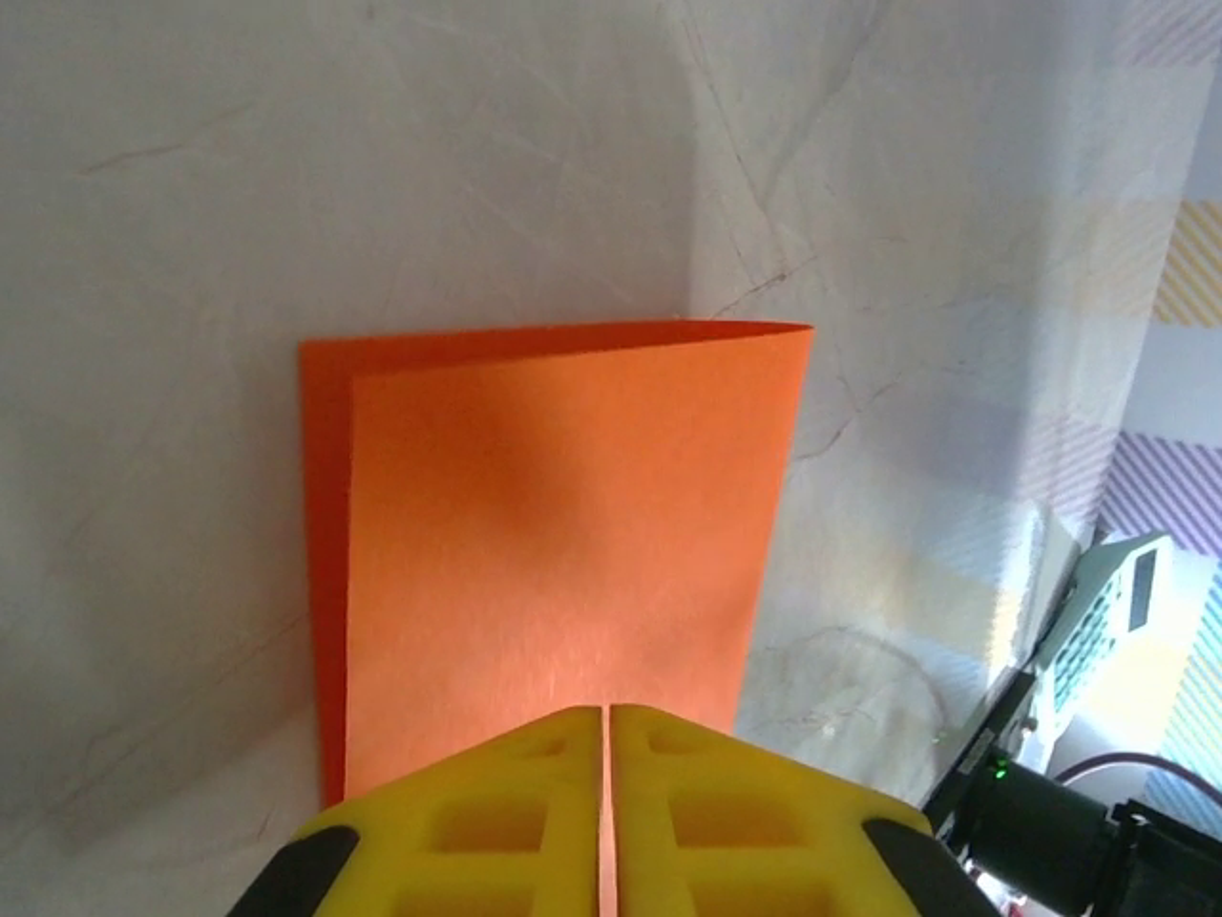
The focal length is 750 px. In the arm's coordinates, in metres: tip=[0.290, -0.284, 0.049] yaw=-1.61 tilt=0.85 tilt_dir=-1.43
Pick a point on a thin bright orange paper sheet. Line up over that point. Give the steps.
Thin bright orange paper sheet: at (541, 505)
Spot straight below the gripper: (502, 683)
Error right in the image ≈ 0.006 m
Error up in the image ≈ 0.025 m
Image right, in the arm's axes = (cos(yaw), sin(yaw)) = (cos(-1.61), sin(-1.61)) = (-0.039, -0.999)
Image up, in the arm's axes = (-sin(yaw), cos(yaw)) = (0.999, -0.039)
Move = error right × image right + error up × image up = 0.006 × (-0.039, -0.999) + 0.025 × (0.999, -0.039) = (0.025, -0.007) m
New position = tip + move = (0.290, -0.284) + (0.025, -0.007) = (0.315, -0.291) m
Distance to move = √(0.025² + (-0.007)²) = 0.026 m
Lined up to begin with (within 0.02 m)? 0.026 ≥ 0.02, so no
